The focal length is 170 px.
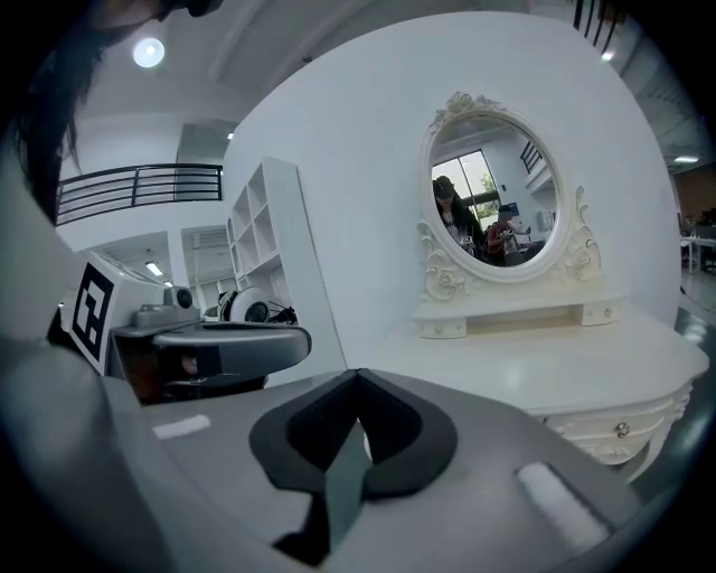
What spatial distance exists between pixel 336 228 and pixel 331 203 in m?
0.153

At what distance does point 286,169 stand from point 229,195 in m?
1.937

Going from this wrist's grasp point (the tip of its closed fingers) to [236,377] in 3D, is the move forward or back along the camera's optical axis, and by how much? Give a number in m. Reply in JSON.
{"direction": "back", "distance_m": 0.021}

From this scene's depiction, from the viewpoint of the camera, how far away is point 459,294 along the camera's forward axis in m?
0.570

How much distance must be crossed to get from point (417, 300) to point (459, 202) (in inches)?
17.16

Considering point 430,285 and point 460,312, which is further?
point 430,285

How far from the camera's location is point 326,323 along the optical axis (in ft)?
3.463

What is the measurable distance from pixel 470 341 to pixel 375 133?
0.961 metres

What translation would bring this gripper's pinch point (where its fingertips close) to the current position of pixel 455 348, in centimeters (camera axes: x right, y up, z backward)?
(30.3, -13.8, -34.6)

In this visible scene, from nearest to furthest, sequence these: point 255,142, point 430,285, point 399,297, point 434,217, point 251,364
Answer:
1. point 251,364
2. point 434,217
3. point 430,285
4. point 399,297
5. point 255,142

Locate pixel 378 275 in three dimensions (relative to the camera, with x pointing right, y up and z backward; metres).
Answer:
(0.101, 0.048, -0.826)

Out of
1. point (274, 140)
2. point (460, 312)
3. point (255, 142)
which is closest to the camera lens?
point (460, 312)

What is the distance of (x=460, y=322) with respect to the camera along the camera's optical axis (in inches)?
19.11

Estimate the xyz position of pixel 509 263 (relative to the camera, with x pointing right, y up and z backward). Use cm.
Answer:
(52.5, 7.6, -46.7)

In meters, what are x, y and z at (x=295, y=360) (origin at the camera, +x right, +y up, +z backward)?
(-0.045, -0.054, -0.111)

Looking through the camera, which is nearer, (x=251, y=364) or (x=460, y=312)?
(x=251, y=364)

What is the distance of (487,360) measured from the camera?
0.351m

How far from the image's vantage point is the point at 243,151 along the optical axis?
1546 millimetres

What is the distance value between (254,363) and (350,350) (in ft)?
3.433

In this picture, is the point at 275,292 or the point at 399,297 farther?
the point at 275,292

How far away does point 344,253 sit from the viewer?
927 mm

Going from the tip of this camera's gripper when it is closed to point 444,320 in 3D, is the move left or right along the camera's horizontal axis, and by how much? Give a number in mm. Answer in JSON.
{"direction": "right", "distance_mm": 288}

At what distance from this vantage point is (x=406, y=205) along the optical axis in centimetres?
66.0

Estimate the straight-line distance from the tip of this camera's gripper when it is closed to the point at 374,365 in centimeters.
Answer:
45.4

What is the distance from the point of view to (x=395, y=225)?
2.337 ft

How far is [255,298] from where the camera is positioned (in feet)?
3.135

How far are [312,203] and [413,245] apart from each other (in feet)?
2.294
